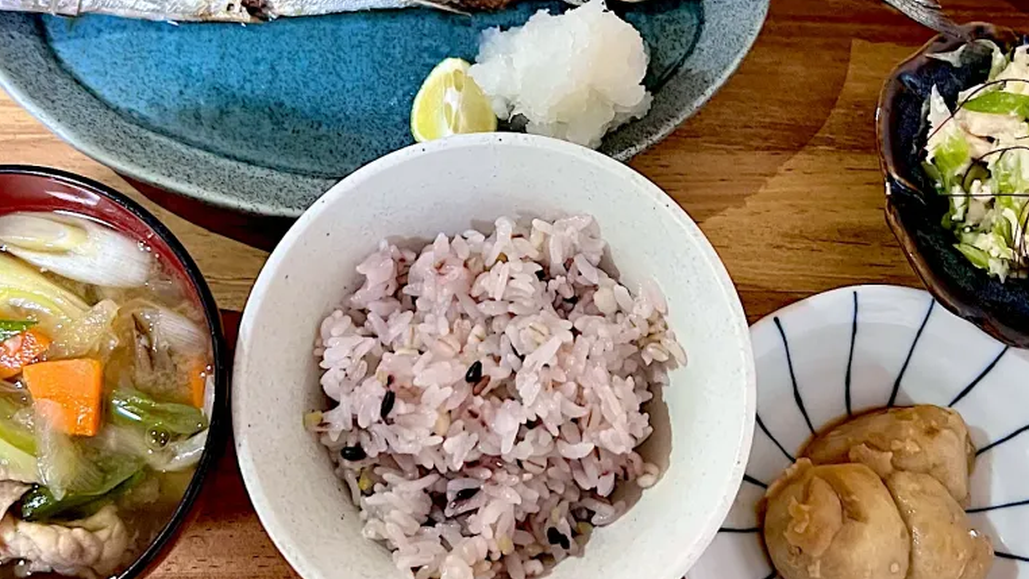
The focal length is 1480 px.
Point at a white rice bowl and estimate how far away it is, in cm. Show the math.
Location: (677, 421)
Edge pixels: (239, 336), (742, 462)
Apparent span = √((742 - 239)² + (462 - 336)²) = 519 px
Actual span ≈ 12.1 cm
Distance = focal length · actual span / apparent span = 1480 · 12.1 / 519 = 34.5 cm
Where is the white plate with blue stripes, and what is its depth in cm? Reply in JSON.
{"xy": [1008, 501], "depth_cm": 38.9}
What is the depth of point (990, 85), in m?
0.40
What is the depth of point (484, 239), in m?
0.37
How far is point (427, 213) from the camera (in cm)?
36.4
